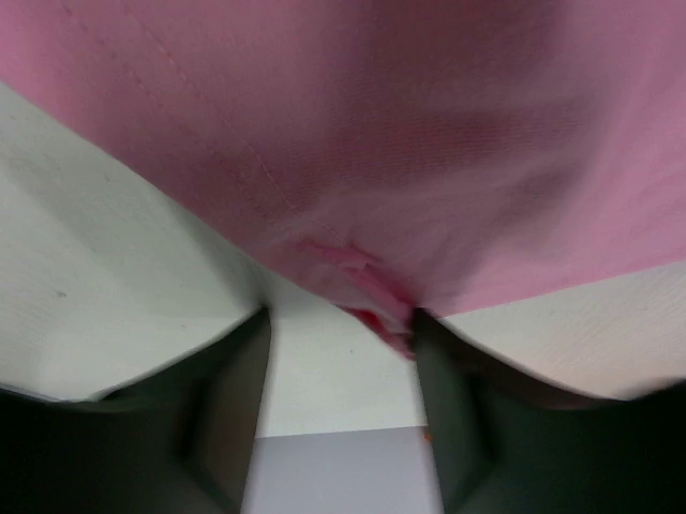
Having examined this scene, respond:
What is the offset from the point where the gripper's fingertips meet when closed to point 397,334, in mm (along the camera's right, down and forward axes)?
(20, 7, 1)

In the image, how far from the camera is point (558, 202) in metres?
0.097

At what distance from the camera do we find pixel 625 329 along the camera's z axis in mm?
187

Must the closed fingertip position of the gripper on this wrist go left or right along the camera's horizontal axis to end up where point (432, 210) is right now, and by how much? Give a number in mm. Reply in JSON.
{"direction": "right", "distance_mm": 22}

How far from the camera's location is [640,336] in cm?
19.8

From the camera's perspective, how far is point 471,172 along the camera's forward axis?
8.6 cm

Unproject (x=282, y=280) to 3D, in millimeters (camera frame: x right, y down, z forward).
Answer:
(-17, 7, 123)

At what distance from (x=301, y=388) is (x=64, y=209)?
18.5cm

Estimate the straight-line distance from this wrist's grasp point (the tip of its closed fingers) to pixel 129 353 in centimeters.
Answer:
9.3

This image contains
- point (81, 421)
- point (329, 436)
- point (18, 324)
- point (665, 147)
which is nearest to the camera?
point (81, 421)

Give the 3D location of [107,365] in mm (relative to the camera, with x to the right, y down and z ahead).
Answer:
(-103, 49, 187)

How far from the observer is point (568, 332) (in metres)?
0.187

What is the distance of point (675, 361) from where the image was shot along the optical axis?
9.68 inches

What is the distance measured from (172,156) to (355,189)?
3.6cm

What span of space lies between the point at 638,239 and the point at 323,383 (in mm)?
173

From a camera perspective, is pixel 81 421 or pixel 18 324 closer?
pixel 81 421

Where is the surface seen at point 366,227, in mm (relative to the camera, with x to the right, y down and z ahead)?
(6, -7, 102)

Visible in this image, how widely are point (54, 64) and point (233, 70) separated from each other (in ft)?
0.085

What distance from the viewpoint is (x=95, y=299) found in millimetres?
127

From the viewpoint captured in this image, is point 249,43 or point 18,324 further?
point 18,324

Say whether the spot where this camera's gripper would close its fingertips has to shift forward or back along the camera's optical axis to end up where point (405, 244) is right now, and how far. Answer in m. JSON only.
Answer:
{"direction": "back", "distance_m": 0.040}

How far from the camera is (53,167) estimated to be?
0.078m

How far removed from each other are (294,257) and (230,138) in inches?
1.56

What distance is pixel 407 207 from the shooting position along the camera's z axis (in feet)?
0.315

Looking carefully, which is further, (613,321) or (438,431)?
(613,321)

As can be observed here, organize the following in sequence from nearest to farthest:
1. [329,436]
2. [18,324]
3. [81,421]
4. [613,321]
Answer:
[81,421] < [18,324] < [613,321] < [329,436]
